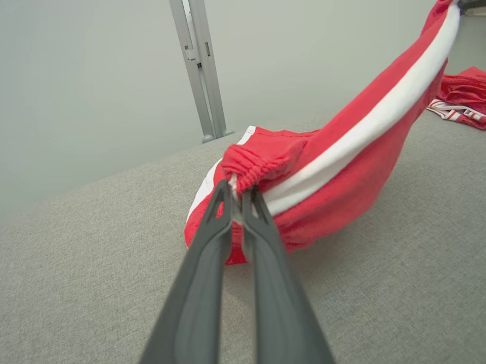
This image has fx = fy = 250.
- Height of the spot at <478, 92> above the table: 1.3 in
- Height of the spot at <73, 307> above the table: 0.0 in
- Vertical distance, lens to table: 8.7 in
